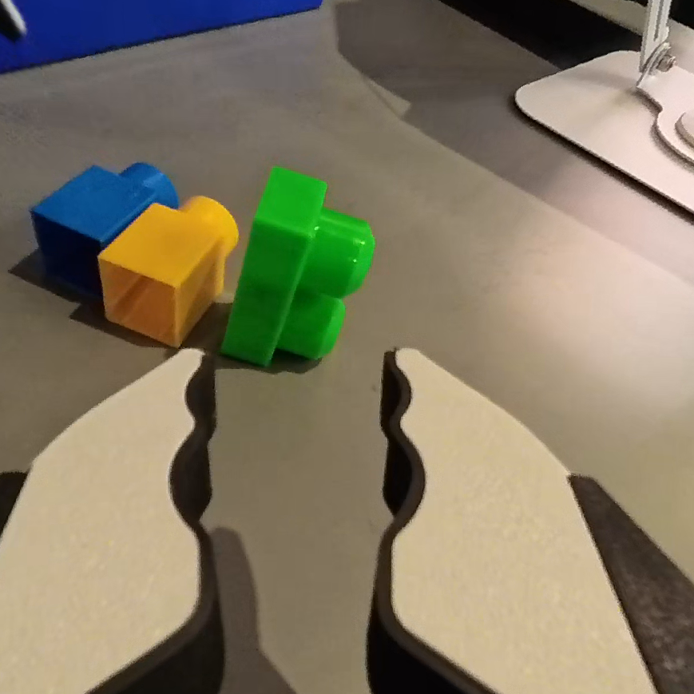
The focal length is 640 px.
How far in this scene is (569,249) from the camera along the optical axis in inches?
13.02

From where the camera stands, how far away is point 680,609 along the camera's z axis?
0.074 m

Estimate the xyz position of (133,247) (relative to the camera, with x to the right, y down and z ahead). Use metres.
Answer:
(-0.077, -0.033, 0.228)

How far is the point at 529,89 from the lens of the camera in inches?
17.33

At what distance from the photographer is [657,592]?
7.6cm

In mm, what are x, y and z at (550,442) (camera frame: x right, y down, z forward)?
(75, 38, 243)

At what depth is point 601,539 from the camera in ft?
0.272

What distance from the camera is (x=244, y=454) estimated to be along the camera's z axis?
0.214 m

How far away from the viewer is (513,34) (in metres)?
0.511

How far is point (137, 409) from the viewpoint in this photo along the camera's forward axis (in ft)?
0.338

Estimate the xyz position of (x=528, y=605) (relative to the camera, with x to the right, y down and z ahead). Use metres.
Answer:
(0.021, 0.030, 0.073)

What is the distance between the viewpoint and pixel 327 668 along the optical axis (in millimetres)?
170
